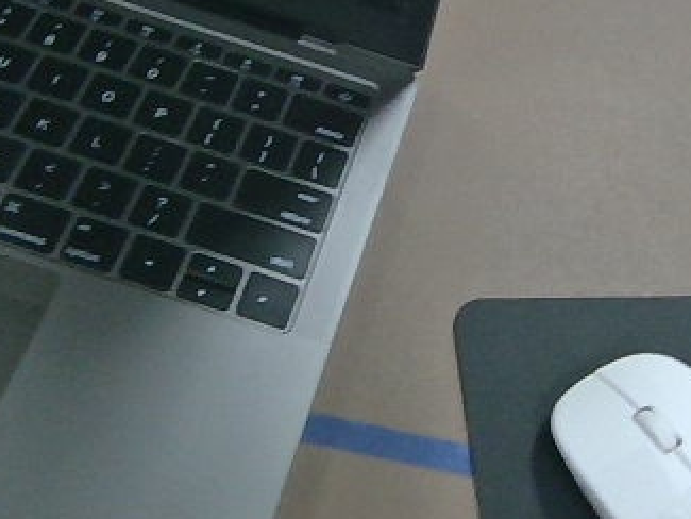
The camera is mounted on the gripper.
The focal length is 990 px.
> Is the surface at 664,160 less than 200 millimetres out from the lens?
Nope
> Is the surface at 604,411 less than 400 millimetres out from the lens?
Yep
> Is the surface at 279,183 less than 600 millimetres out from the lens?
Yep
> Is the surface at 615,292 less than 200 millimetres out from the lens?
Nope
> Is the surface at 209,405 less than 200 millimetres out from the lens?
Nope
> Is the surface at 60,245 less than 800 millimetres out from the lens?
Yep
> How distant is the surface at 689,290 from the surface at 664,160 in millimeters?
About 52 millimetres
